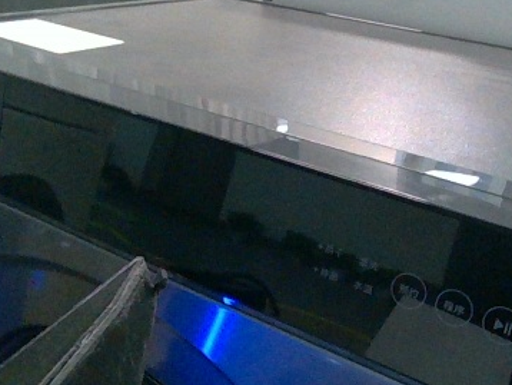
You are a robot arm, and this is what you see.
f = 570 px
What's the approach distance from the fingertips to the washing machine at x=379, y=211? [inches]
That'd be 6.1 inches.
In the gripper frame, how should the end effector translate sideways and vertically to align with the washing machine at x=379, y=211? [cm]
It's 1.7 centimeters right and 10.4 centimeters down in the gripper's frame.
